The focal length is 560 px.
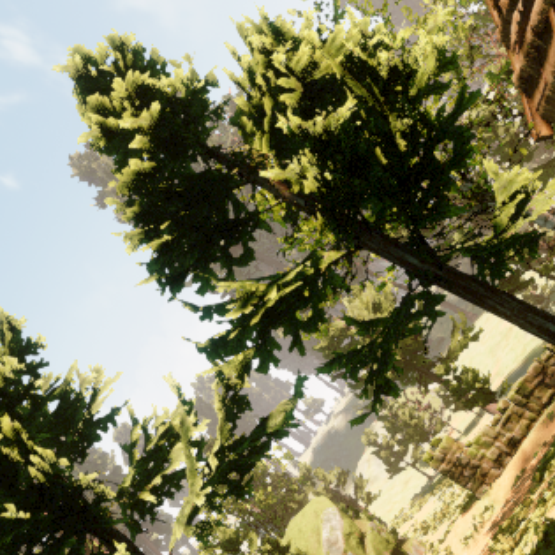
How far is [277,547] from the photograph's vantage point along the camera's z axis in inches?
852

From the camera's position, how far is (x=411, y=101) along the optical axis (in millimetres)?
6026

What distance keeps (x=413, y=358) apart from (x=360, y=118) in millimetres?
27903

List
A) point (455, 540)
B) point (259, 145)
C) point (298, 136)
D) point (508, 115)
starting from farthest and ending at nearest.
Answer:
point (455, 540)
point (508, 115)
point (259, 145)
point (298, 136)

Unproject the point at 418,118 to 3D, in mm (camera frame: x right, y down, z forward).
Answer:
(1304, -1526, 6095)

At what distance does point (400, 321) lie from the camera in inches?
283

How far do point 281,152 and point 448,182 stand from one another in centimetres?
195

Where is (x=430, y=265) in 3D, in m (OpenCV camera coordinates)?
(1.62, -0.09, 6.74)

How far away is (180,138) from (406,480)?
5588 cm

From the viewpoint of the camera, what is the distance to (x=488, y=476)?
1984 cm

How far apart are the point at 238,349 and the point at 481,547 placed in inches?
471

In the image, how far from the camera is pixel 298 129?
5.28 meters

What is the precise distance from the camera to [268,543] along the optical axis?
21.7m

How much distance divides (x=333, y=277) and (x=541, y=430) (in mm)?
14535

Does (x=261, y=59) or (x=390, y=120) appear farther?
(x=261, y=59)

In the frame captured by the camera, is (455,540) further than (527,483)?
Yes

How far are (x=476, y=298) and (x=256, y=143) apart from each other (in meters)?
3.67

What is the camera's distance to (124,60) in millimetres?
8383

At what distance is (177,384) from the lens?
26.0 ft

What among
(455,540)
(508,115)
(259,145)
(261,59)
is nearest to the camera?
(261,59)

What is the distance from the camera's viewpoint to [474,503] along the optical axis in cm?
2009

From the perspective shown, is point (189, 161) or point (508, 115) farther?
point (508, 115)

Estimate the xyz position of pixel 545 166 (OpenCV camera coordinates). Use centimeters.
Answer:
(1264, -520, 3125)
